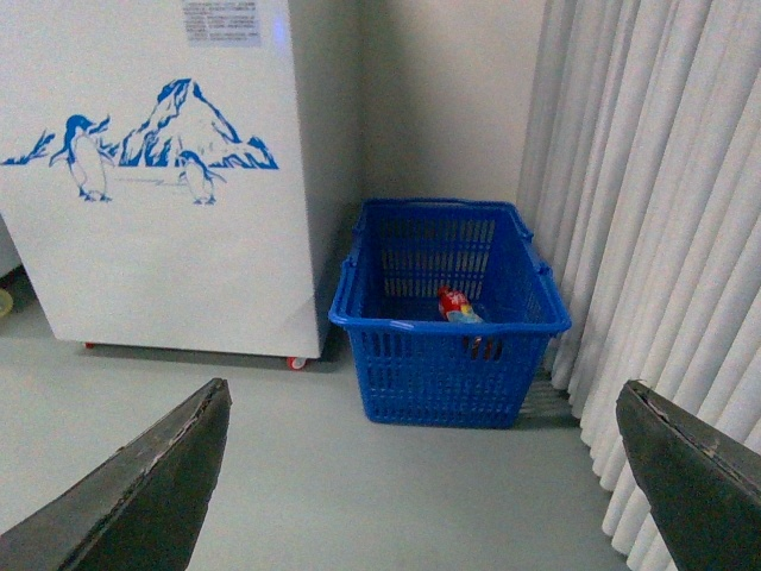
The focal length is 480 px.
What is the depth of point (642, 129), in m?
0.57
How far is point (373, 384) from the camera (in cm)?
78.5
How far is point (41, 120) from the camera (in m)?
0.68
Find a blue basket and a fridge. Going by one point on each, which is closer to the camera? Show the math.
Blue basket: at (432, 371), depth ≈ 76.2 cm
Fridge: at (181, 133), depth ≈ 68.1 cm
Depths: 68.1 < 76.2
Answer: fridge
